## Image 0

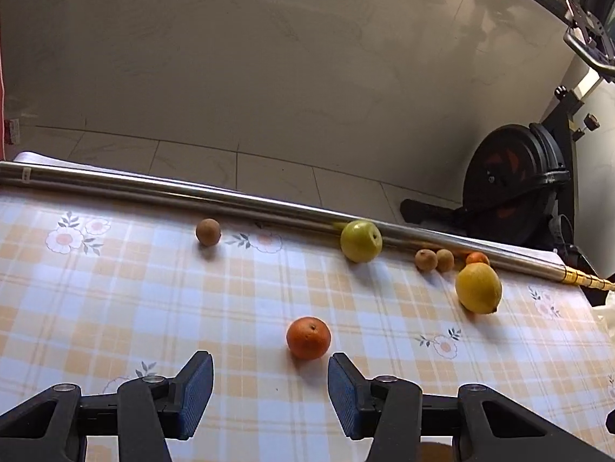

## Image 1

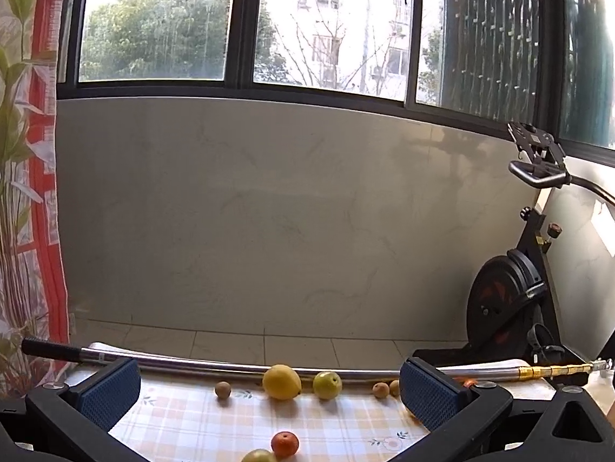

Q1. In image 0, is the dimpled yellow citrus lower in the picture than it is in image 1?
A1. No.

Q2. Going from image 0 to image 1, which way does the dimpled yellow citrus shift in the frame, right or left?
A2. Left.

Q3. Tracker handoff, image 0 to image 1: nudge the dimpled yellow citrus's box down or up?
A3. Down.

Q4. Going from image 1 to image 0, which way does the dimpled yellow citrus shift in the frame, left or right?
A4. Right.

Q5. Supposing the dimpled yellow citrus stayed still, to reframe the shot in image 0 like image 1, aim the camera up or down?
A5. Up.

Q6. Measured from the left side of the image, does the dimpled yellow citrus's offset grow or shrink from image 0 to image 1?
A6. Shrink.

